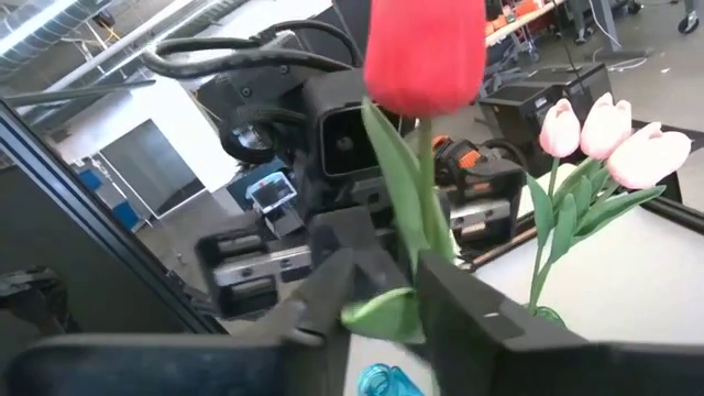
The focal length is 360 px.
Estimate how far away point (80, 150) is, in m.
4.190
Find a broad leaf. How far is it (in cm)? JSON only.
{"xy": [539, 196], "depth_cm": 32.4}
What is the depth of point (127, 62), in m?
3.880
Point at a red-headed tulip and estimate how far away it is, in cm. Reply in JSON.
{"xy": [426, 50], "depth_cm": 9.1}
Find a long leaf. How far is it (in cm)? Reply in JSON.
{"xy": [392, 155], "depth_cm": 11.3}
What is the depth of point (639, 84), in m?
2.536
